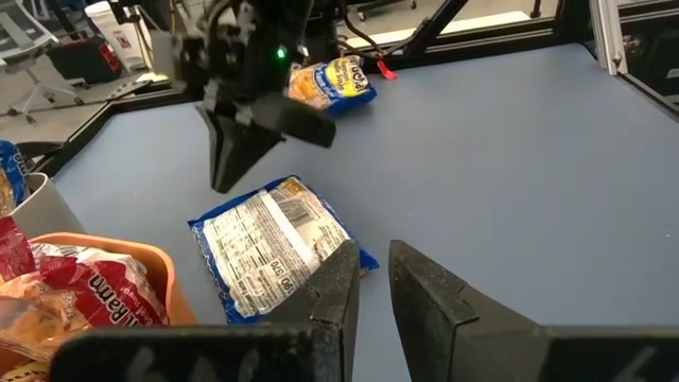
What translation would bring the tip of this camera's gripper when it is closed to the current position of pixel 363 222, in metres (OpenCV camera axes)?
(0.008, 0.005, 0.191)

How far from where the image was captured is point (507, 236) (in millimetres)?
264

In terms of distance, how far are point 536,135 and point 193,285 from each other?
0.354 meters

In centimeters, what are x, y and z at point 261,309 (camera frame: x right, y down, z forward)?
(-5.2, 7.4, 22.0)

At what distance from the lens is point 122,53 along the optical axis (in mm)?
3385

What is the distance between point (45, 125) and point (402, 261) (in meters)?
3.742

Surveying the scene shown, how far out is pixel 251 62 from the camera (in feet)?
0.868

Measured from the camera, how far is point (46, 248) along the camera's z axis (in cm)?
20.5

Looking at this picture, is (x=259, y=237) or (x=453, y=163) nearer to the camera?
(x=259, y=237)

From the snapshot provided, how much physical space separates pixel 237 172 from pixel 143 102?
379 millimetres

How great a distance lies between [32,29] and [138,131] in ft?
11.532

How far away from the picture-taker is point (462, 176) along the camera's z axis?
323 mm

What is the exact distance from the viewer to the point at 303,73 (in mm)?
466

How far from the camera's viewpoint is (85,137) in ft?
1.692

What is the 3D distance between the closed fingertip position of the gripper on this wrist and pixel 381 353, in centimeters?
13.4

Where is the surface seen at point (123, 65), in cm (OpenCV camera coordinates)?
(-223.9, -131.8, 347.7)

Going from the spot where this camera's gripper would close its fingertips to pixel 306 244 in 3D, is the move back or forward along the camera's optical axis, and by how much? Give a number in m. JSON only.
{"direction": "forward", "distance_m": 0.137}

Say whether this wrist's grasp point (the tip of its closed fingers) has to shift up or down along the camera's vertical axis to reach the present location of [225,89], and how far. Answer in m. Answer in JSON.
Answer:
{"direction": "up", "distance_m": 0.103}

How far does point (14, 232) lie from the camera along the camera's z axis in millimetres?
188

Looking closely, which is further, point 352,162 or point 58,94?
point 58,94

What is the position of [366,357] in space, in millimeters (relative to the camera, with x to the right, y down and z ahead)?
(15, 102, 215)

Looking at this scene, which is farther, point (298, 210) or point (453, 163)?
point (453, 163)

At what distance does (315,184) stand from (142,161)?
0.833ft

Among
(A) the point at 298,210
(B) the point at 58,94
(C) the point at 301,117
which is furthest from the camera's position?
(B) the point at 58,94

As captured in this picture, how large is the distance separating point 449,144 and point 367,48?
10.17 inches

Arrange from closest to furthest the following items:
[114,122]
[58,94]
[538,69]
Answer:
[538,69], [114,122], [58,94]

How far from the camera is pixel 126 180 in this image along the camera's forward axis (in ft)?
1.368
